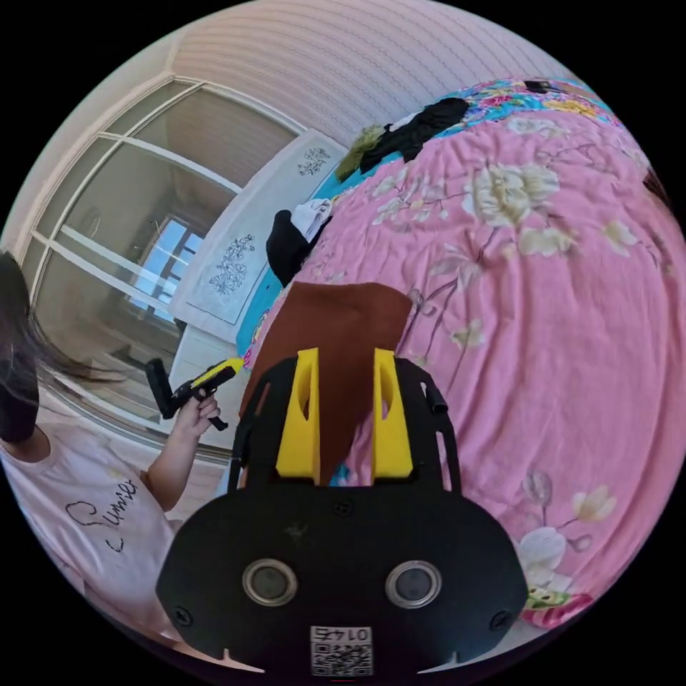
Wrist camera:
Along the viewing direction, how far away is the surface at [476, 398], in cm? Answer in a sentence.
Seen from the camera, the surface at [476, 398] lies at a depth of 15.7 cm.
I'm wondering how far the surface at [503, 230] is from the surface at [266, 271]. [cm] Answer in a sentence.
From the surface at [266, 271] to the surface at [503, 230] it is 143.1 cm.
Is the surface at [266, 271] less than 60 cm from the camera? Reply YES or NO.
NO.
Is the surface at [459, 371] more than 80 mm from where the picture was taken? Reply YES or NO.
YES.
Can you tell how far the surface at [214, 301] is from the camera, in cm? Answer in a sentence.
The surface at [214, 301] appears at a camera distance of 118.8 cm.
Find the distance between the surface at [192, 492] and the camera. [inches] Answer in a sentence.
The estimated depth of the surface at [192, 492] from the camera is 40.0 in.
